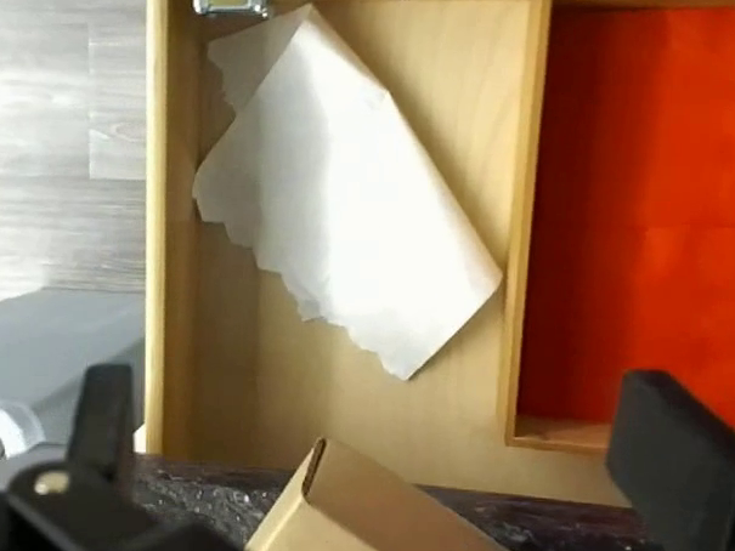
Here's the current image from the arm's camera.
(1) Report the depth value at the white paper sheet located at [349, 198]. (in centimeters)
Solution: The camera is 58.1 cm from the white paper sheet located at [349, 198].
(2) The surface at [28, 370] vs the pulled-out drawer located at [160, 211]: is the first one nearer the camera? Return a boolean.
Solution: False
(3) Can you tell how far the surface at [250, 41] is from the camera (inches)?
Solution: Looks like 22.6 in.
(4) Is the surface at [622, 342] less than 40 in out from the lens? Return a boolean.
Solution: True
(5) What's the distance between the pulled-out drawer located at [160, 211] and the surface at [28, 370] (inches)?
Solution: Roughly 14.0 in in a straight line.
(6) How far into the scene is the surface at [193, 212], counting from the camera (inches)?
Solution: Looks like 23.2 in.
